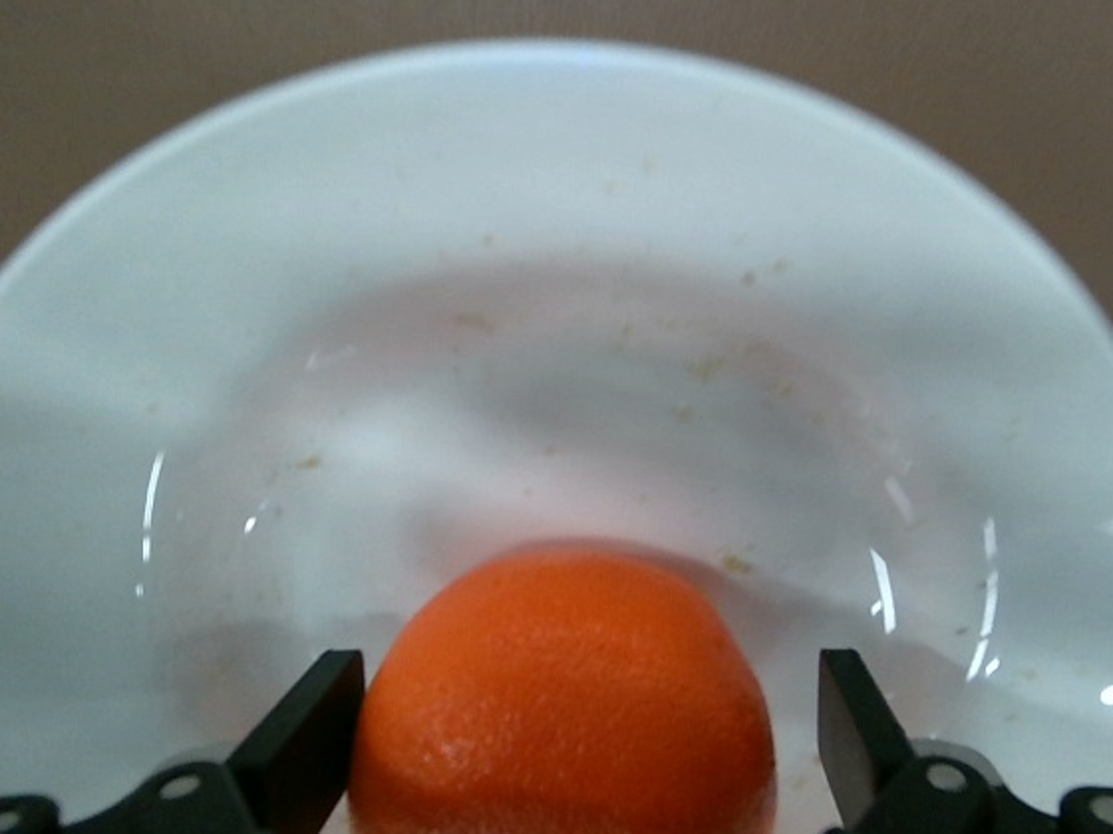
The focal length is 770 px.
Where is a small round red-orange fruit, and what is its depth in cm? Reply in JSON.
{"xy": [563, 694], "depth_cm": 11.9}
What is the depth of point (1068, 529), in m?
0.139
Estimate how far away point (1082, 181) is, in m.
0.145
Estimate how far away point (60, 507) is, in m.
0.137
